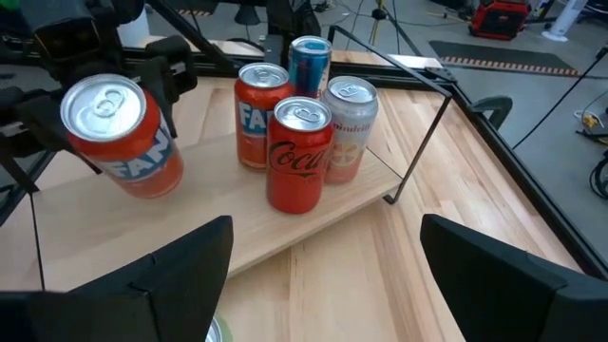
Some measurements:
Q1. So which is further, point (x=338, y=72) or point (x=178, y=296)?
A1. Point (x=338, y=72).

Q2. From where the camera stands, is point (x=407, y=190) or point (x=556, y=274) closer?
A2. Point (x=556, y=274).

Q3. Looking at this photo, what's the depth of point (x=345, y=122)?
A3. 33.2 cm.

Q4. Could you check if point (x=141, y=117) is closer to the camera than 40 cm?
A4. Yes.

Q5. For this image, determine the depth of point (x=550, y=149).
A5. 210.3 cm.

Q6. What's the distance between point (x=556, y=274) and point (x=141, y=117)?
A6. 23.5 cm.

